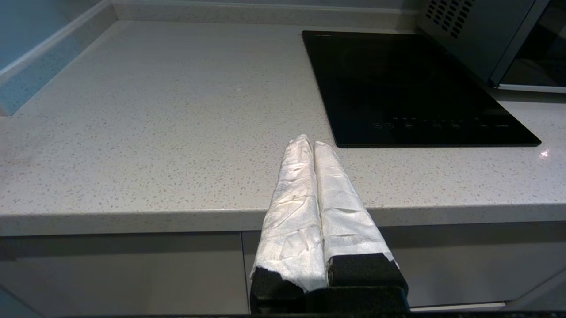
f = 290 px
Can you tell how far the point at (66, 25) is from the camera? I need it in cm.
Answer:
54.2 centimeters
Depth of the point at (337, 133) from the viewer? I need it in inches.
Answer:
16.1 inches
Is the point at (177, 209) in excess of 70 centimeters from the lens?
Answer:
No
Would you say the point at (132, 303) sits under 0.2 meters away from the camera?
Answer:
No
